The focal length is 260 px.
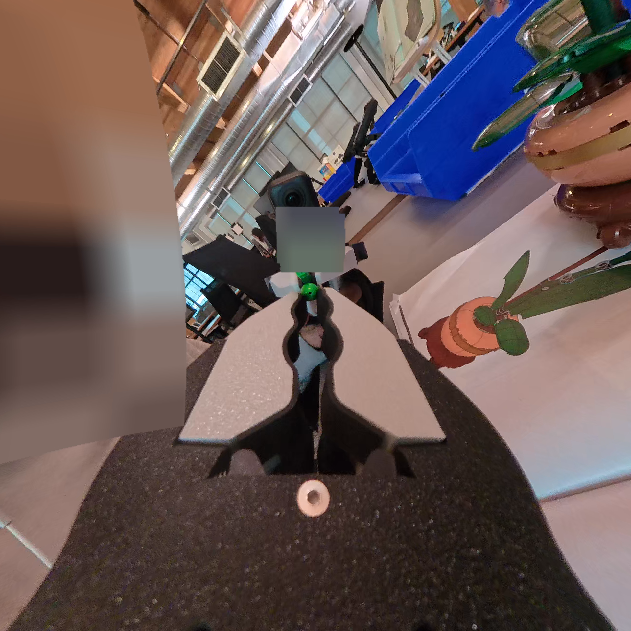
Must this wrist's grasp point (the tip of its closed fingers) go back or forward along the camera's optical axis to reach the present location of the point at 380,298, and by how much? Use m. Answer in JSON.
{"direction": "forward", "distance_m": 0.103}

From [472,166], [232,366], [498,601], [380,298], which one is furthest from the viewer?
[472,166]

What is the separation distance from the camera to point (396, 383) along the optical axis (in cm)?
7.8

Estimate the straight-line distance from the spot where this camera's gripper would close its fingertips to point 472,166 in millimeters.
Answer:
296

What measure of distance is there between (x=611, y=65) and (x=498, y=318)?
0.128 metres

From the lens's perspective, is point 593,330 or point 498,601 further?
point 593,330

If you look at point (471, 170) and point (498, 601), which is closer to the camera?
point (498, 601)

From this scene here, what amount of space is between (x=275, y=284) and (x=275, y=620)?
0.500ft

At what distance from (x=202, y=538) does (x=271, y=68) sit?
680.6 cm

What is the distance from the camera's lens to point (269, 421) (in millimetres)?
67

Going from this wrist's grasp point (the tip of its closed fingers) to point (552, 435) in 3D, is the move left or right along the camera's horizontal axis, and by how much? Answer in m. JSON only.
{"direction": "right", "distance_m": 0.102}

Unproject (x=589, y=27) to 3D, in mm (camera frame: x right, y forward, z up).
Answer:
(130, 126, 137)

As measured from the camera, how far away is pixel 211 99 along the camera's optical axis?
12.176ft

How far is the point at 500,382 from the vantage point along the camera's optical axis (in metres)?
0.144

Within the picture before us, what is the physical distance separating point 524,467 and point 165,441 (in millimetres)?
139

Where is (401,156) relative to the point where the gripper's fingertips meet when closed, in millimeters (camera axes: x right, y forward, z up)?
(154, 324, 271)

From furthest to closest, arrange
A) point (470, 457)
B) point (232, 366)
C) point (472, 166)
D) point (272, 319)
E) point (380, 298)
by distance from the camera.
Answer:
point (472, 166), point (380, 298), point (272, 319), point (232, 366), point (470, 457)

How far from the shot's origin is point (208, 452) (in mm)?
60

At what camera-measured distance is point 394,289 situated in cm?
30.4

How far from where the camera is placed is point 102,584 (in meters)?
0.040

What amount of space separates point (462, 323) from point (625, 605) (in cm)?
14.1

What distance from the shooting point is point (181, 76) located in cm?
386.0

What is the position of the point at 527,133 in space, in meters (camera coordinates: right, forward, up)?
(0.126, 0.157, 0.108)

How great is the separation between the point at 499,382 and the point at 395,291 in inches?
6.65

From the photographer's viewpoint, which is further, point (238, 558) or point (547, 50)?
point (547, 50)

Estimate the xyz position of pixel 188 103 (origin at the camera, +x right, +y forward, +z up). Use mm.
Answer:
(-1939, 4051, 3252)

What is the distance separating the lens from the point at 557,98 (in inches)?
5.20
